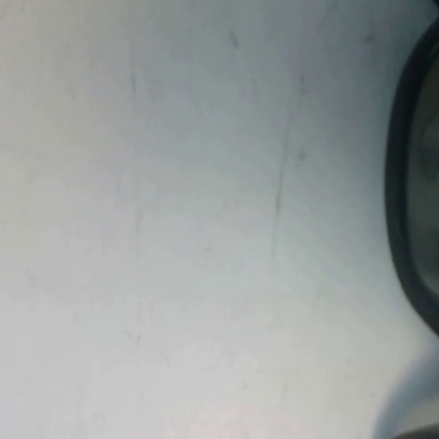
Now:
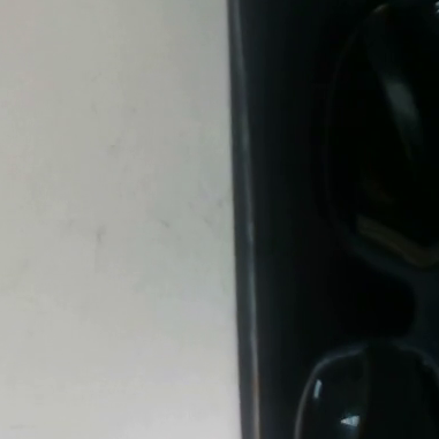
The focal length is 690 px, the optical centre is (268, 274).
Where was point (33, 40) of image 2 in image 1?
out of view
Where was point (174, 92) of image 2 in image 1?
out of view
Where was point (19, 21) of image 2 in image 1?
out of view
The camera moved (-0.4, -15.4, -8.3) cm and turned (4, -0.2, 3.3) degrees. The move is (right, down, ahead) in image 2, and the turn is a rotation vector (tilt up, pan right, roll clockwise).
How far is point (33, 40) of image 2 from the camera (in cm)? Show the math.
Match in image 1: out of view, so can't triangulate
Depth by eye ≈ 16.3 cm
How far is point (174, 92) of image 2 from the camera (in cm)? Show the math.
Match in image 1: out of view, so can't triangulate
Depth by eye ≈ 16.8 cm
